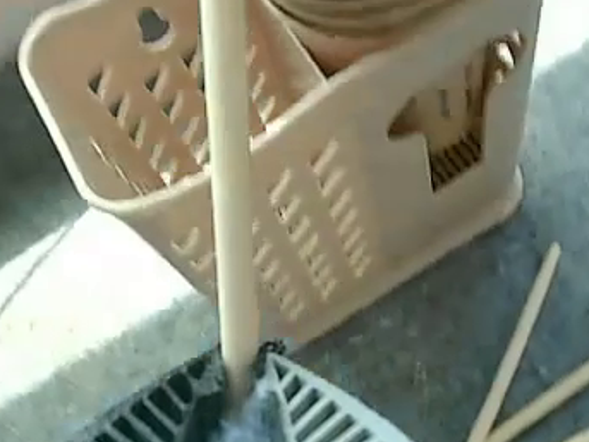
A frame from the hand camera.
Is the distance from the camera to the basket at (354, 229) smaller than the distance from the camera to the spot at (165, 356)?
yes
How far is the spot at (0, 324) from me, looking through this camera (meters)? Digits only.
0.373
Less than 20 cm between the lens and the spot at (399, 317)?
no
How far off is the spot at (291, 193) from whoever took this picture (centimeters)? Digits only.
23.7
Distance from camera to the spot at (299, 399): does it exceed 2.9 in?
yes
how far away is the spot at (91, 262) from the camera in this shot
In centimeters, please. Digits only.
37.7
